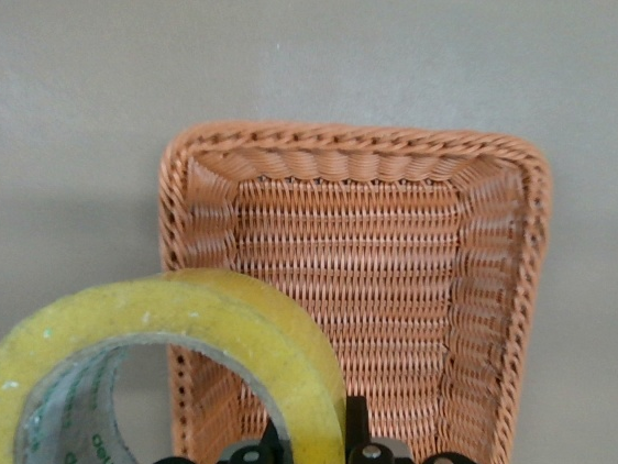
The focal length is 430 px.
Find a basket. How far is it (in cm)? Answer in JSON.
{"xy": [404, 235], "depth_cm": 32.5}
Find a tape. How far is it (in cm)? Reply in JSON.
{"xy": [62, 451], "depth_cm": 13.5}
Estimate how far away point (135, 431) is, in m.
0.343
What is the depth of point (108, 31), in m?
0.279
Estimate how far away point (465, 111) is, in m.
0.316
